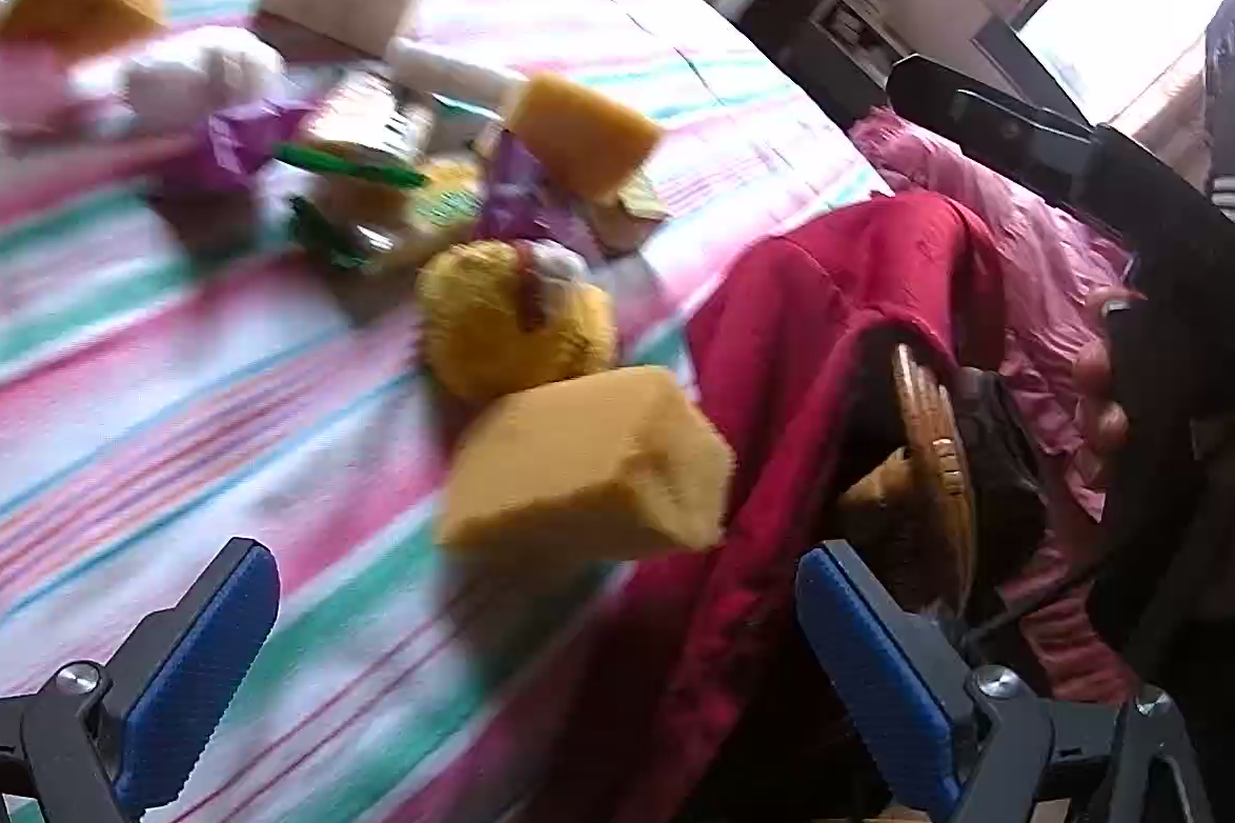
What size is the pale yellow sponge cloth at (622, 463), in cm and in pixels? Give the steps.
Actual size ≈ 9.1 cm
Opposite edges: (450, 473), (732, 458)
Size in pixels = sqrt((732 - 450)^2 + (473 - 458)^2) = 282 px
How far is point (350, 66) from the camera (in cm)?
33.1
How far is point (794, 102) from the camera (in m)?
0.656
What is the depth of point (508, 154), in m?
0.255
